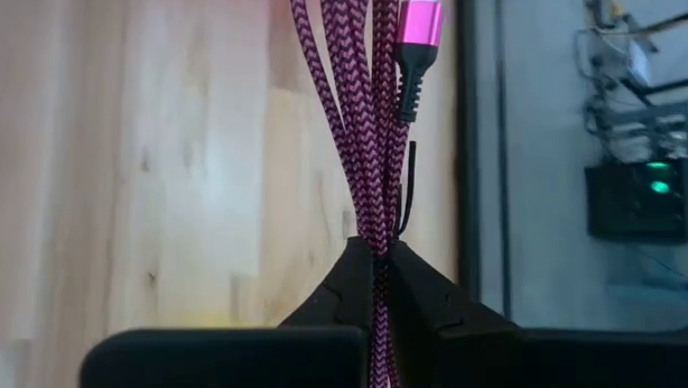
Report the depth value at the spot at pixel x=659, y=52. 283.1 centimeters
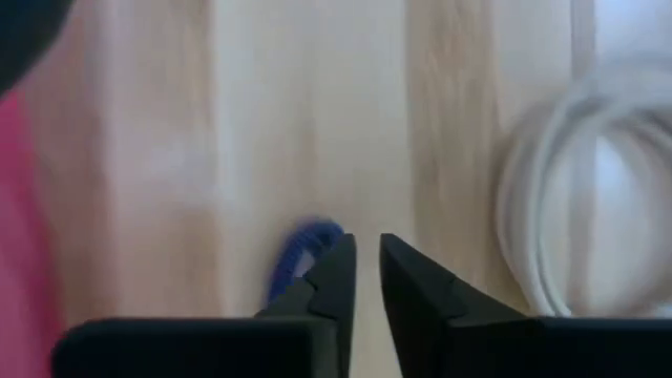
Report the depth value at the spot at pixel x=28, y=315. 14.1 centimeters
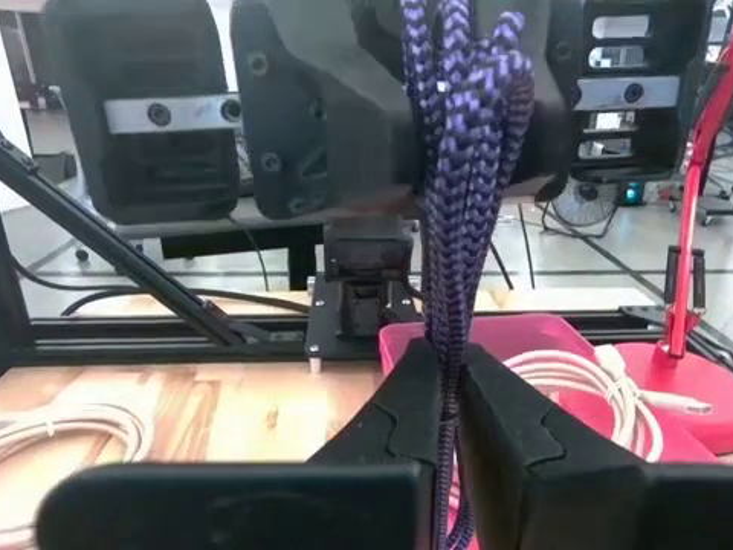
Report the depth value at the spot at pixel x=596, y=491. 4.2 centimeters
